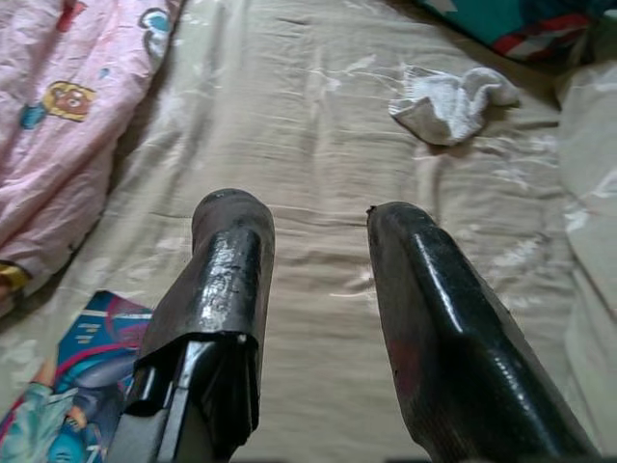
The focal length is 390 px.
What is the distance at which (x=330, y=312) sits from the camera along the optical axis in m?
0.396

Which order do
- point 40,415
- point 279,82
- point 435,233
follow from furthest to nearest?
point 279,82
point 40,415
point 435,233

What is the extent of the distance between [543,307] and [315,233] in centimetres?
26.3

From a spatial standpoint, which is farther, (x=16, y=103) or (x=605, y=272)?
(x=16, y=103)

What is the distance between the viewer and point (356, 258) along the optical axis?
0.437 metres

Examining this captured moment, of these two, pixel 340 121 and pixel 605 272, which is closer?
pixel 605 272

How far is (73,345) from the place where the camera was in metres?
0.338

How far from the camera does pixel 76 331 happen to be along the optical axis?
0.344 metres

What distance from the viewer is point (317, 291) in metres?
0.409

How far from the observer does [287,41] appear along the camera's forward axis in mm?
662

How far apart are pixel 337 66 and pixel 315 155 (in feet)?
0.683

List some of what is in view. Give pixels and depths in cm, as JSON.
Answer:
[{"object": "bare beige sheet", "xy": [318, 125], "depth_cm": 55.9}]

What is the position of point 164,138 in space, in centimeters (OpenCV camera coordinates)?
(-18.4, -11.7, 50.3)

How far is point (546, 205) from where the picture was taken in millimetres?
510

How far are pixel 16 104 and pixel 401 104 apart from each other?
0.517 metres

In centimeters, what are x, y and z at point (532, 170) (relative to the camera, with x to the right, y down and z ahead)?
(32.2, -8.3, 54.7)

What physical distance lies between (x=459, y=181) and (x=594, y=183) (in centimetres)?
15.5

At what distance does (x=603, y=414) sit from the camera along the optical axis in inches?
12.13
